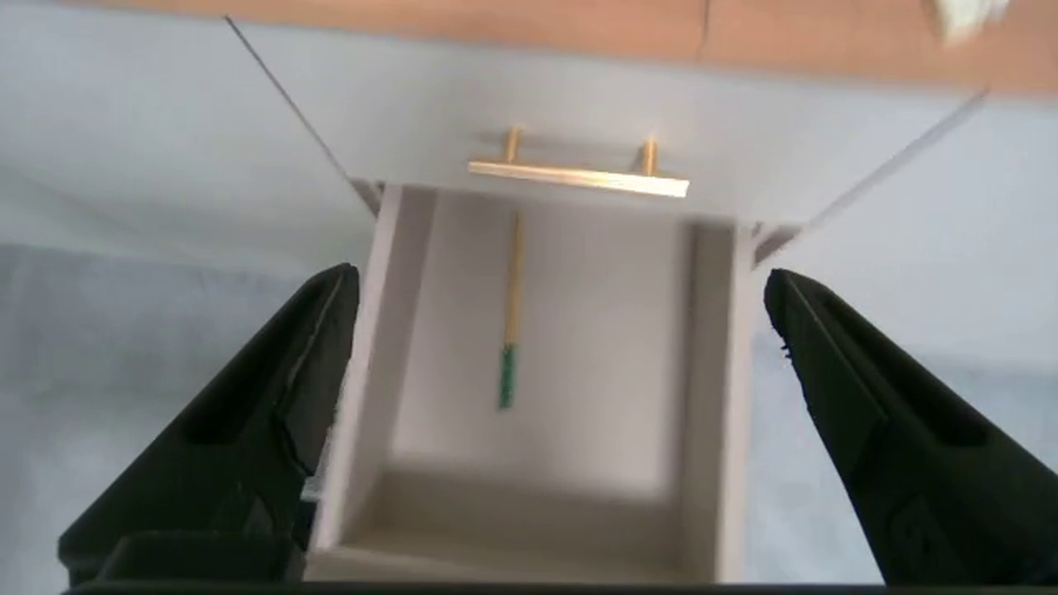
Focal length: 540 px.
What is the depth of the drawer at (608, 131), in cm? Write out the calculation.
Physical size ≈ 39.6 cm
Endpoints: (292, 100), (886, 160)
Size in the image = √((886 - 292)² + (160 - 100)²) = 597 px
Distance from the camera = focal length × physical size / size in the image = 540 × 39.6 / 597 = 35.8 cm
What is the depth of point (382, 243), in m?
0.505
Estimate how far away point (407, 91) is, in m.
0.328
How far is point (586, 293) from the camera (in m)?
0.627
